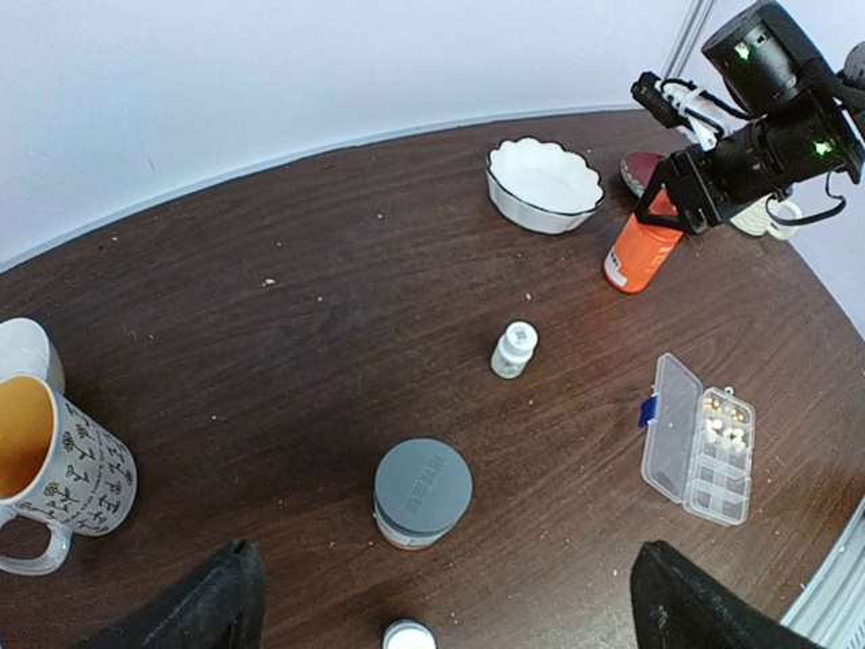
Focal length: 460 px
Relative to the bottle located at <518, 344>, does the patterned mug located at <68, 473> belong to the background or the foreground of the shot?
the foreground
If this photo were converted to a disparity image with closer points shown lighter, which would be lighter, the patterned mug located at <68, 473> or the bottle located at <518, 344>?
the patterned mug
If this shot were printed on clear film and looked at from the back, would the patterned mug located at <68, 473> appear on the left or right of the bottle located at <518, 344>?
right
Would the patterned mug located at <68, 473> survive a crop that discards the left half of the image?
no
